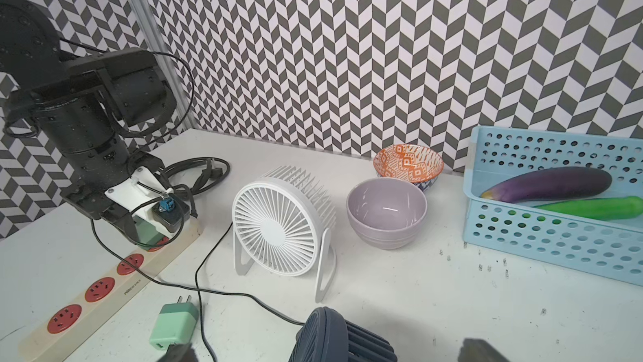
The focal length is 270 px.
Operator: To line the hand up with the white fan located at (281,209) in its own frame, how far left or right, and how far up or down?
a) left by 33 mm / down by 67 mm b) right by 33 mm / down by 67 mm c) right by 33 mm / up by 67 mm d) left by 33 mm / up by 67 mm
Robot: a)
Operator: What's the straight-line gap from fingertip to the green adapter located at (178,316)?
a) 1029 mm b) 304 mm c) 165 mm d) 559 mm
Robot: b)
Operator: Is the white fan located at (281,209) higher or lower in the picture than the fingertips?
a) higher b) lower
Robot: a)
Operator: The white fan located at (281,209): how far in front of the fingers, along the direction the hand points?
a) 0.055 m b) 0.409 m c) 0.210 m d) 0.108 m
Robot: c)
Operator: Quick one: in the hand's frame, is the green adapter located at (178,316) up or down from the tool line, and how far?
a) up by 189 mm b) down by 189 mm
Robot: b)
